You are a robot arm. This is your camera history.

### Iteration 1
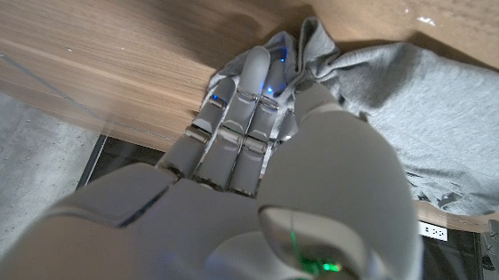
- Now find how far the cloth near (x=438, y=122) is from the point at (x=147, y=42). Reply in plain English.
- The actual distance between the point at (x=147, y=42) and the cloth near (x=438, y=122) is close to 23.5 centimetres.
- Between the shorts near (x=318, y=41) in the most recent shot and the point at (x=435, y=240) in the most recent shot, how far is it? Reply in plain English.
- The Euclidean distance from the point at (x=435, y=240) in the most recent shot to the shorts near (x=318, y=41) in the most recent shot measures 112.3 centimetres.
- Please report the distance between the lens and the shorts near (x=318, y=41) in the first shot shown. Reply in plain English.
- From the lens, the shorts near (x=318, y=41) in the first shot shown is about 11.2 centimetres away.

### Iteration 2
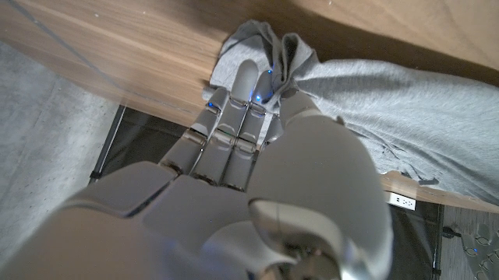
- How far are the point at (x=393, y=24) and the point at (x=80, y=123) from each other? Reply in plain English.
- Measured point to point, the point at (x=393, y=24) and the point at (x=80, y=123) are 88.8 centimetres apart.
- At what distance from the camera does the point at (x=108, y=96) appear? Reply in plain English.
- Relative to the camera, the point at (x=108, y=96) sits at a depth of 61.8 centimetres.
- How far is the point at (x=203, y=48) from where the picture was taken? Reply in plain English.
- The estimated depth of the point at (x=203, y=48) from the camera is 20.4 centimetres.

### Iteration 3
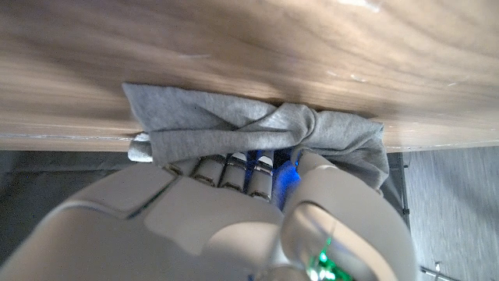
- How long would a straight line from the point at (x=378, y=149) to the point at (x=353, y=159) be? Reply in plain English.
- The distance of the point at (x=378, y=149) from the point at (x=353, y=159) is about 1.9 centimetres.
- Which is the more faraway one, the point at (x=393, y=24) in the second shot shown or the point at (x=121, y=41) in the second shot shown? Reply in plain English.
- Of the point at (x=393, y=24) in the second shot shown and the point at (x=121, y=41) in the second shot shown, the one sitting further away is the point at (x=121, y=41) in the second shot shown.
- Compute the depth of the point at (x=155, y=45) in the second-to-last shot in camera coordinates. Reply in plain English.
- The z-distance from the camera to the point at (x=155, y=45) in the second-to-last shot is 22.7 centimetres.
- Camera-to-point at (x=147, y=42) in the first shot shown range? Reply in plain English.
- The range from the camera to the point at (x=147, y=42) in the first shot shown is 17.0 centimetres.
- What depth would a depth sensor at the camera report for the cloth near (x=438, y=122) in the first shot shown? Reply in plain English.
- Seen from the camera, the cloth near (x=438, y=122) in the first shot shown lies at a depth of 13.9 centimetres.
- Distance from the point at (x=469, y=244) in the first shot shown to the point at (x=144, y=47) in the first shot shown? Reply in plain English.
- The distance from the point at (x=144, y=47) in the first shot shown to the point at (x=469, y=244) in the first shot shown is 131.1 centimetres.
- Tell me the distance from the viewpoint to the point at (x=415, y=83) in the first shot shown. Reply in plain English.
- From where the picture was taken, the point at (x=415, y=83) in the first shot shown is about 11.2 centimetres away.
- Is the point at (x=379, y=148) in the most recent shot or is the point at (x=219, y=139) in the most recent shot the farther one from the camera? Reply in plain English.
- Of the point at (x=379, y=148) in the most recent shot and the point at (x=219, y=139) in the most recent shot, the one sitting further away is the point at (x=379, y=148) in the most recent shot.
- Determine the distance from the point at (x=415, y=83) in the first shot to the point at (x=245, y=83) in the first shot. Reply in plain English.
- The 3D distance between the point at (x=415, y=83) in the first shot and the point at (x=245, y=83) in the first shot comes to 9.9 centimetres.
